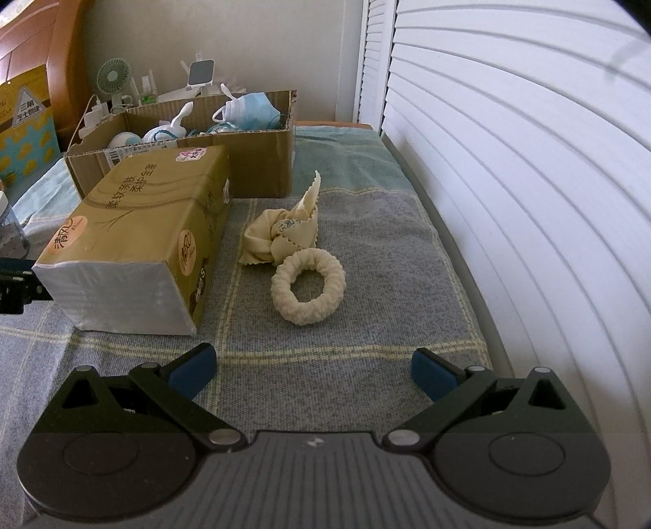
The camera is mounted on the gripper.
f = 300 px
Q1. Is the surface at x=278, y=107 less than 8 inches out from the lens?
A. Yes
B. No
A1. B.

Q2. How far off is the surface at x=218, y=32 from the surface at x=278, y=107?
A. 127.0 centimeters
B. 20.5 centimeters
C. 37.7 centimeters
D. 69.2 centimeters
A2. D.

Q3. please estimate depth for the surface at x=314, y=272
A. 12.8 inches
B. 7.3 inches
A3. B.

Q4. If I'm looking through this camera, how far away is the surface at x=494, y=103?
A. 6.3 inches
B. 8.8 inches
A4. A.

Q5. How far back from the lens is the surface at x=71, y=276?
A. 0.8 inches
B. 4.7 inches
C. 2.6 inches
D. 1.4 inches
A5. B.

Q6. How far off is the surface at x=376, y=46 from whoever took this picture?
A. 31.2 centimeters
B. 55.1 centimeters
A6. B.

